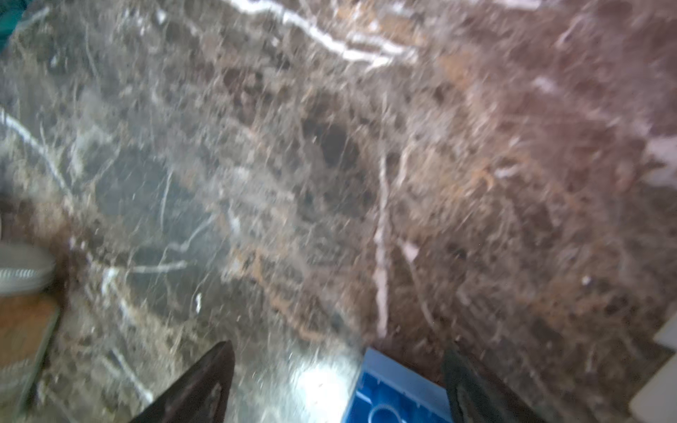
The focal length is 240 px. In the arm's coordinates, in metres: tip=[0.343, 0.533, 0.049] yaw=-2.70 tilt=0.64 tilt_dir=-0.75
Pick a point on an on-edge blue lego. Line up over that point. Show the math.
On-edge blue lego: at (393, 395)
Where the gripper would land: (347, 332)
Error right in the image ≈ 0.022 m
Error up in the image ≈ -0.016 m
Image right, in the arm's axes = (cos(yaw), sin(yaw)) = (cos(-2.70), sin(-2.70)) = (-0.904, -0.427)
Image up, in the arm's axes = (-sin(yaw), cos(yaw)) = (0.427, -0.904)
Move = error right · image right + error up · image up = 0.022 · (-0.904, -0.427) + (-0.016) · (0.427, -0.904) = (-0.027, 0.005) m
Target = tip + move = (0.343, 0.533) + (-0.027, 0.005) = (0.316, 0.538) m
Distance to move = √((-0.027)² + 0.005²) = 0.027 m
Lined up before moving (within 0.02 m)? 0.027 ≥ 0.02, so no
